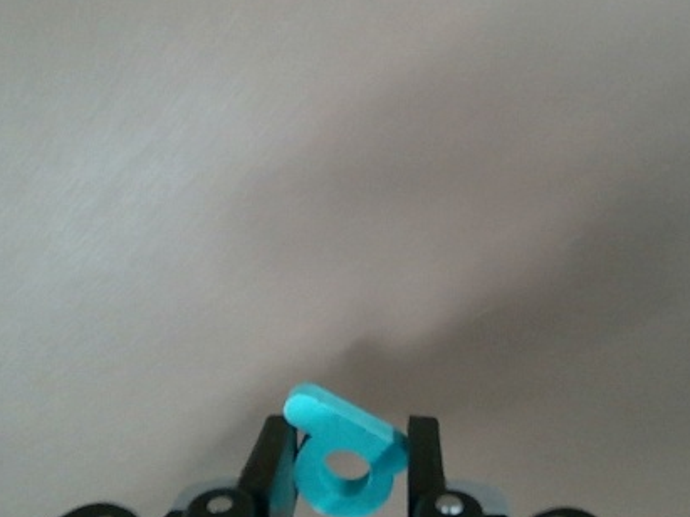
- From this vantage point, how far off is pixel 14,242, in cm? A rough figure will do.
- It's 19 centimetres away.
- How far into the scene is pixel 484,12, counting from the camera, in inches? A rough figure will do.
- About 7 inches.
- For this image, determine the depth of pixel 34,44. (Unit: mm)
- 186 millimetres.
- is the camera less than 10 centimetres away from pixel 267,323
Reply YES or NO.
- NO
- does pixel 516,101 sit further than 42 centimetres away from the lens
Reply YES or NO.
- NO
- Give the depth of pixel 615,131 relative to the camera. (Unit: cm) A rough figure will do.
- 18 centimetres from the camera.
